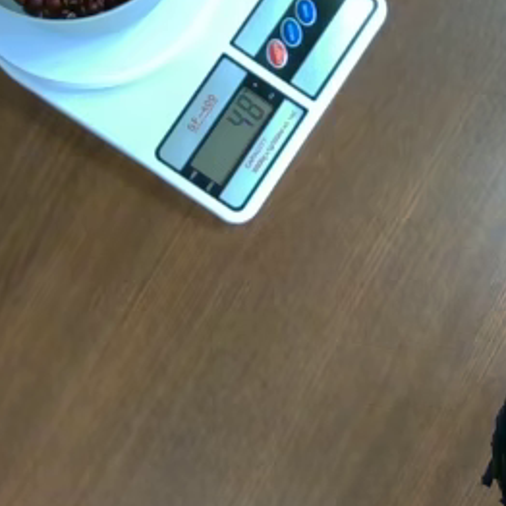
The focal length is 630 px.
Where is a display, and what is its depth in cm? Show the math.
Position in the image: (244, 118)
Opposite edges: (206, 174), (258, 97)
Size in pixels = √((258 − 206)² + (174 − 97)²) = 93 px
Physical size ≈ 5.0 cm
Distance from the camera = focal length × physical size / size in pixels = 630 × 5.0 / 93 = 33.9 cm
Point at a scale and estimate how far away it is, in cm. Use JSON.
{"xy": [201, 87], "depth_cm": 33.7}
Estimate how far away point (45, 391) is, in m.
0.34
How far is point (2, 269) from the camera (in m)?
0.35
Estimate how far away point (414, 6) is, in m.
0.36
